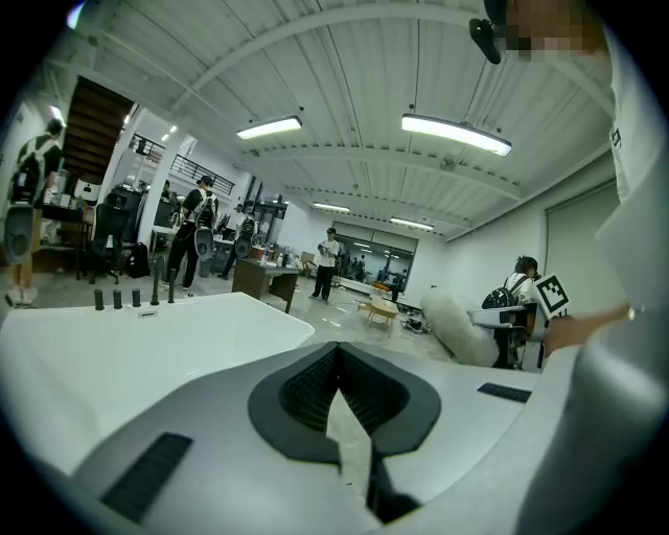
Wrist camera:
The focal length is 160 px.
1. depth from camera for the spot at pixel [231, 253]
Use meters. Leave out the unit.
2.978
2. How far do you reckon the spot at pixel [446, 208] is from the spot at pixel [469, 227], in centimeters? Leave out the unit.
83.9
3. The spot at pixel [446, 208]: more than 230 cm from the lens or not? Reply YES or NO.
YES
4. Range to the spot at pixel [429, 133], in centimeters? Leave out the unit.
121.0
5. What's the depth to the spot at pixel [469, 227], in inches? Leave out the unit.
129.2
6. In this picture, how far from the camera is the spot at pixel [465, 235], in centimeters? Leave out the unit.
378.4
